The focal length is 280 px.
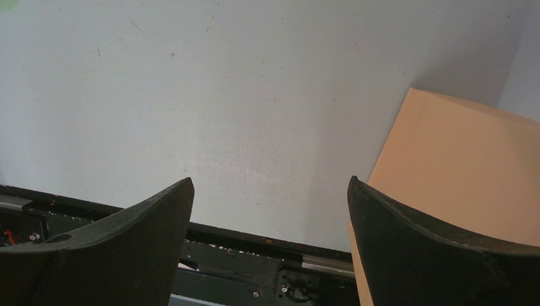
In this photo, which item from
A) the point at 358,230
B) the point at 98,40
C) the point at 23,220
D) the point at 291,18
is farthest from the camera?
the point at 23,220

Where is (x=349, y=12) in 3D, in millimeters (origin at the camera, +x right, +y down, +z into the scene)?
(89, -162, 314)

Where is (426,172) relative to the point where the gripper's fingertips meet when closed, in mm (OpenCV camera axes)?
(142, 1, 100)

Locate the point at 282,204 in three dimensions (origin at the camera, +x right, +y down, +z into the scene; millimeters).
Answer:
(15, 76, 406)

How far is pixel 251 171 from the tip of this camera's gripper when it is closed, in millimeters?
247

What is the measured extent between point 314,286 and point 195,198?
0.769 ft

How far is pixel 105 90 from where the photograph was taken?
383mm

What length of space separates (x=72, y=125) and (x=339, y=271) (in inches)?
18.22

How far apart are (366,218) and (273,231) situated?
0.320 m

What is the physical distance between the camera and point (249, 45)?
34.0cm

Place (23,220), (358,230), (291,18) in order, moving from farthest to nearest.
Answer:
(23,220), (291,18), (358,230)

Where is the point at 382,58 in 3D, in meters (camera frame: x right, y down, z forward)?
(0.131, -0.113, 0.325)

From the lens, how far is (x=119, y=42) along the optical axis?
1.179 feet

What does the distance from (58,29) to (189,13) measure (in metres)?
0.186

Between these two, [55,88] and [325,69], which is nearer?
[325,69]

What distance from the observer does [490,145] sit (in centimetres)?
18.1

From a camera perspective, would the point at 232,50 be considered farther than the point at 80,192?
No

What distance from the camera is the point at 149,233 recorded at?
3.73 inches

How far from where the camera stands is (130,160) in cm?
41.5

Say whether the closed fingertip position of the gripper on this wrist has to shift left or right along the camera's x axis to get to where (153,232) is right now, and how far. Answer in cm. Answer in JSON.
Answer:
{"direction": "left", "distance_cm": 4.1}

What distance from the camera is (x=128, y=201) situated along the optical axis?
1.446ft

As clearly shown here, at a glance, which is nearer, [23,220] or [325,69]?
[325,69]

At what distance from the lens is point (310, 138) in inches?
14.47

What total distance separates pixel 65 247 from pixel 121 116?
1.252 ft

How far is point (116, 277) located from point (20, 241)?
578 millimetres

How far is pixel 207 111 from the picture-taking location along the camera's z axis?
1.227ft

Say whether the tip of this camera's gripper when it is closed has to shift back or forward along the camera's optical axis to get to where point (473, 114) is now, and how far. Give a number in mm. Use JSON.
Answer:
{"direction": "forward", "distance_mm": 55}
